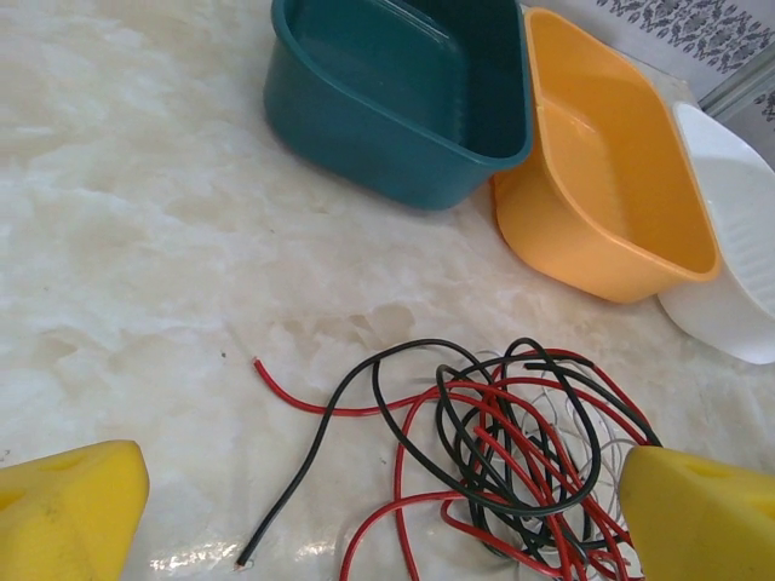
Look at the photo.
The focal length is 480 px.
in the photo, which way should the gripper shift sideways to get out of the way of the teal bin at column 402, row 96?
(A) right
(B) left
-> B
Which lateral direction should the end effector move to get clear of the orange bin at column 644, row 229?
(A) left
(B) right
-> A
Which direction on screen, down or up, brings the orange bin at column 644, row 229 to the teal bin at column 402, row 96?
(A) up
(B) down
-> A
